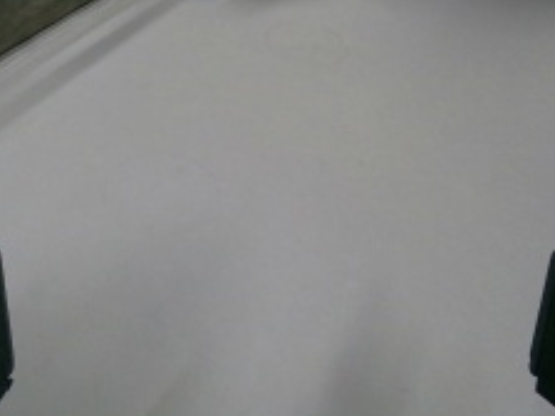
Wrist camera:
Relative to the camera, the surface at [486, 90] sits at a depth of twenty-six centimetres.
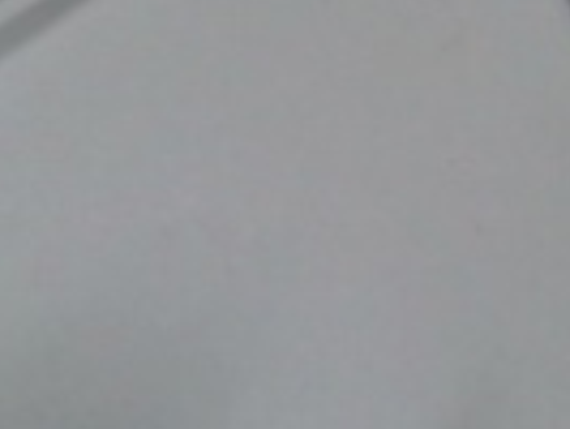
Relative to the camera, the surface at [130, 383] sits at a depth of sixteen centimetres.
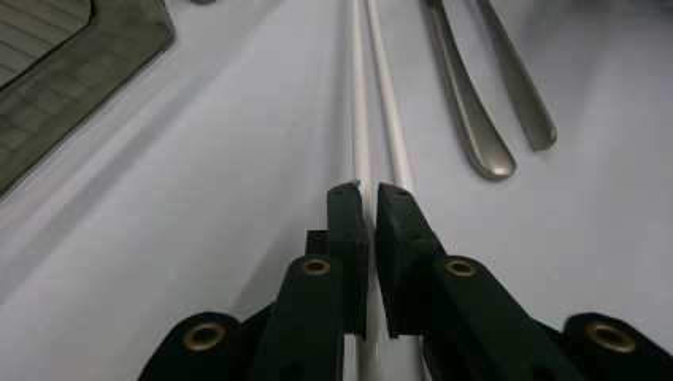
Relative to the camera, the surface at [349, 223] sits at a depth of eight centimetres.
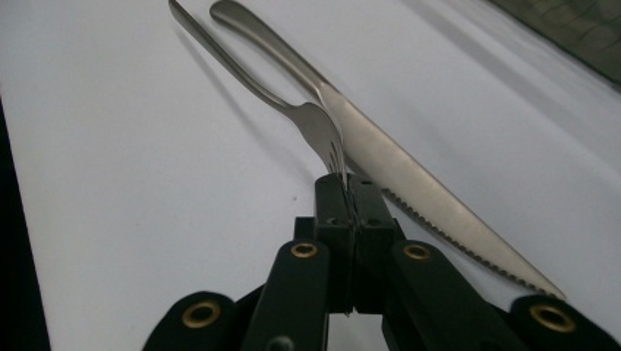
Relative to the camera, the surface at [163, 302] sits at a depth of fourteen centimetres.
